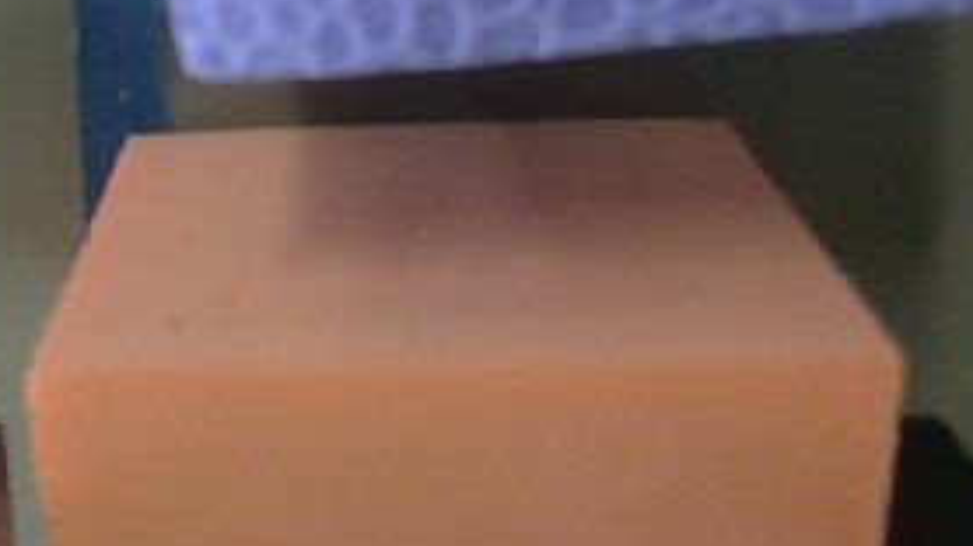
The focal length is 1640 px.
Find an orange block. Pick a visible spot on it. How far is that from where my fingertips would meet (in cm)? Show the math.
Where the fingertips would meet: at (433, 476), depth ≈ 15.9 cm
Orange block: at (470, 442), depth ≈ 11.4 cm
Forward = object depth - fingertip depth = 11.4 - 15.9 = -4.5 cm
Right of the fingertips ≈ -0.1 cm
Down from the fingertips ≈ -1.3 cm
Distance = √(forward² + right² + down²) = √((-4.5)² + (-0.1)² + (-1.3)²) = 4.7 cm
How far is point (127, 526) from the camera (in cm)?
11.7
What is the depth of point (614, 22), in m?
0.103
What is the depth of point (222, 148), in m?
0.160
